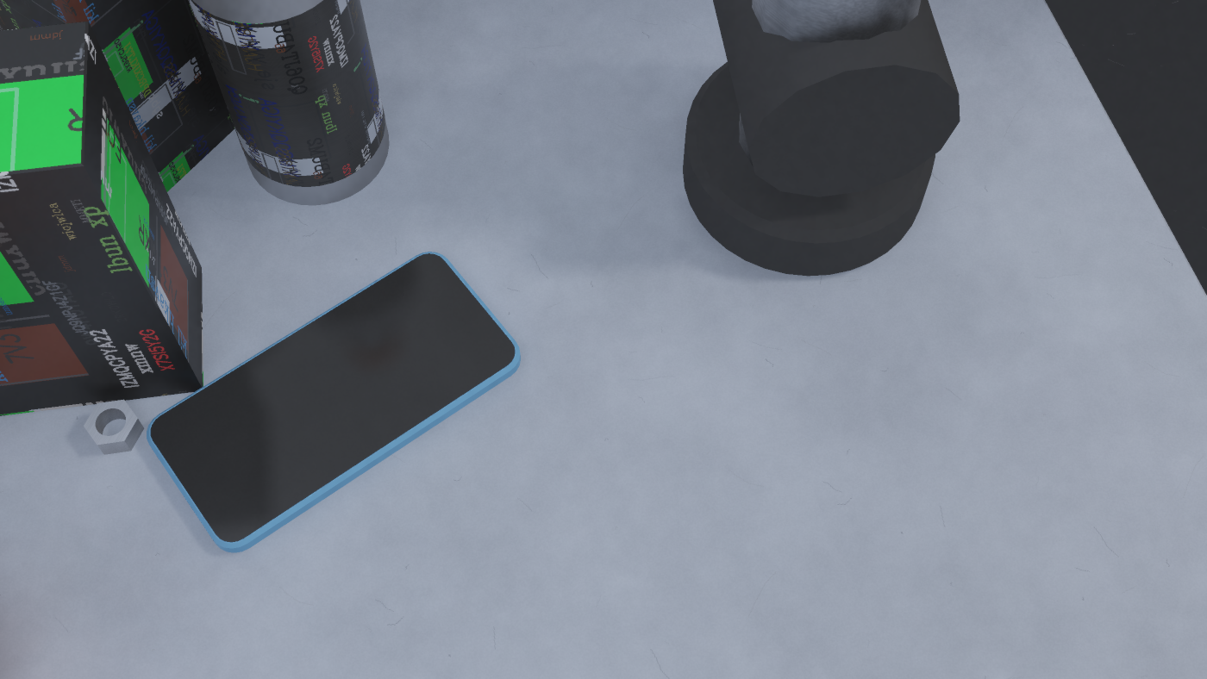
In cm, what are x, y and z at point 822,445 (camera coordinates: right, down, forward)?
(9.1, 4.4, 62.0)

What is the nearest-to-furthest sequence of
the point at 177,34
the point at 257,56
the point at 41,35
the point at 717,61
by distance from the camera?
1. the point at 41,35
2. the point at 257,56
3. the point at 177,34
4. the point at 717,61

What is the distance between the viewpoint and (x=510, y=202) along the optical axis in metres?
0.678

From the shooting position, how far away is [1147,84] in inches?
68.63

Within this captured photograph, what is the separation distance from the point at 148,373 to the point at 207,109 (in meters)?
0.132

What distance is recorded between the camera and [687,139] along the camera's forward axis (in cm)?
65.6

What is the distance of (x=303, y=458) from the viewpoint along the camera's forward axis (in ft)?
1.995

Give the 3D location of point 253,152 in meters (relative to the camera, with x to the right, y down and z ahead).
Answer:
(-0.154, -0.082, 0.653)

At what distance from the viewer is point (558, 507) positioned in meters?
0.607

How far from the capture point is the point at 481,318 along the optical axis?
2.098 ft

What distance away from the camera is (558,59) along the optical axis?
2.354ft

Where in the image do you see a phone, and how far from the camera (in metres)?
[331,400], 0.621 metres

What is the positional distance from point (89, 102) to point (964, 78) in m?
0.407

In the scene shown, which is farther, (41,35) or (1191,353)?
(1191,353)

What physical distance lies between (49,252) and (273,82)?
0.120 meters

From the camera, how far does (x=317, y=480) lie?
60.3 cm

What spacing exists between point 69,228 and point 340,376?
0.144 metres

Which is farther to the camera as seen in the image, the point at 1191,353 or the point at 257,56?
the point at 1191,353
